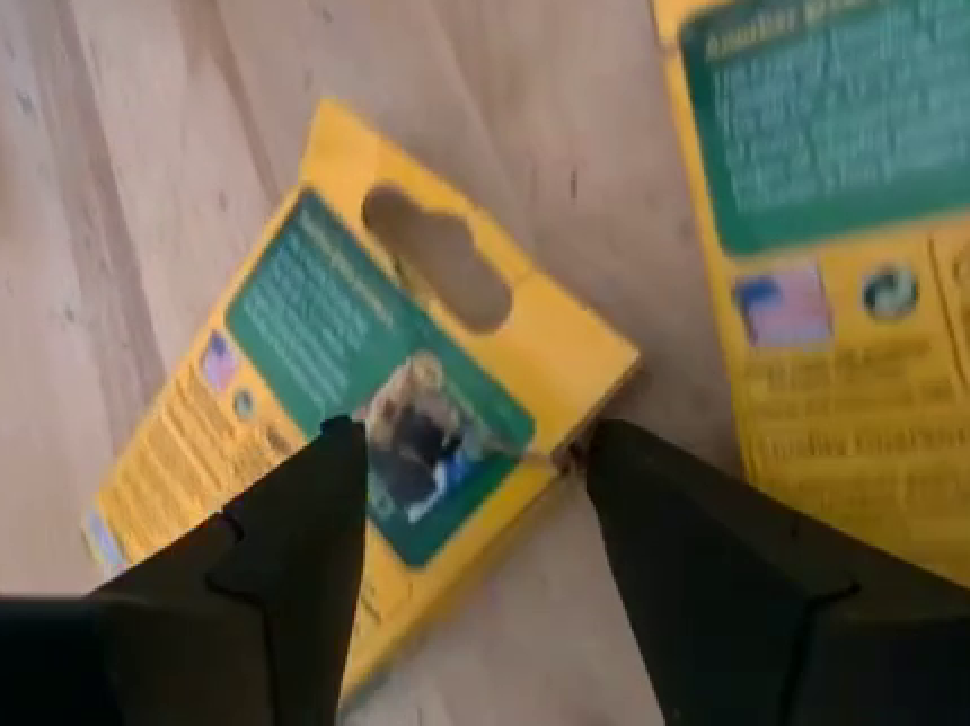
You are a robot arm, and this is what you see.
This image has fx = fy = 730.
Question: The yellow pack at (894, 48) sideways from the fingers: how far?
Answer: I'd say 46 mm to the right.

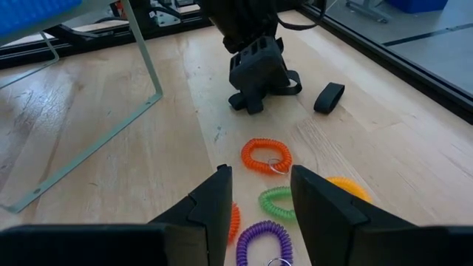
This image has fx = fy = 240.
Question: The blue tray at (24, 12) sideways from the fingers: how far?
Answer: I'd say 180 mm to the left.

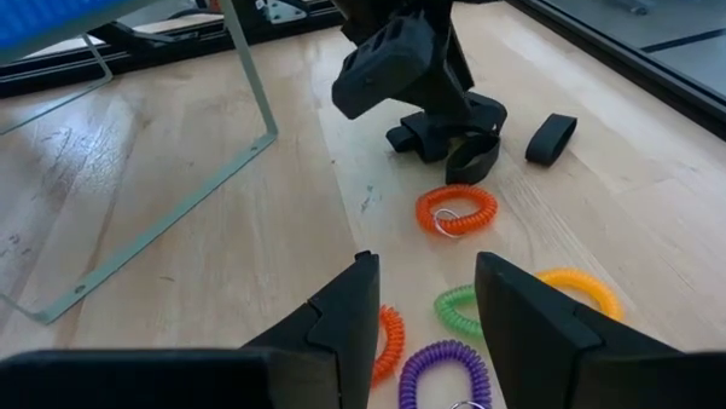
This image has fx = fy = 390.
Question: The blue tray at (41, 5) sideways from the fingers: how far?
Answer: I'd say 178 mm to the left.

